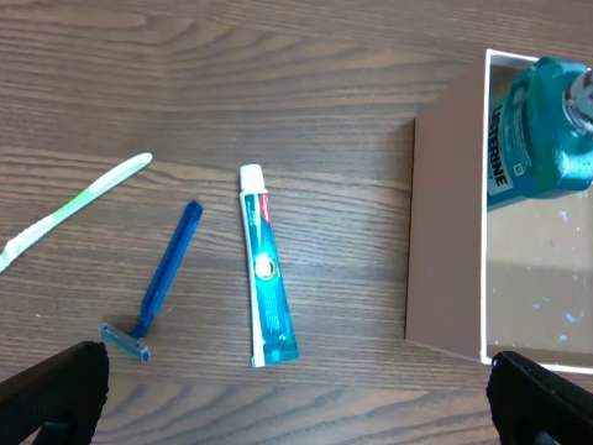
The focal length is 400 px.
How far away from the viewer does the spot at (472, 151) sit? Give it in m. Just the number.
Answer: 0.244
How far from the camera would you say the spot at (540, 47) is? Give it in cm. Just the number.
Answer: 37.6
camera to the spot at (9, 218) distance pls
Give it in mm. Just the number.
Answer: 283
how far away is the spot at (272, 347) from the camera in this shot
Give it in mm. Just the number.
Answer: 284
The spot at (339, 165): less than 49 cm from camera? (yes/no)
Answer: yes
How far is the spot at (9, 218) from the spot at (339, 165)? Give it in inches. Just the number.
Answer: 9.7
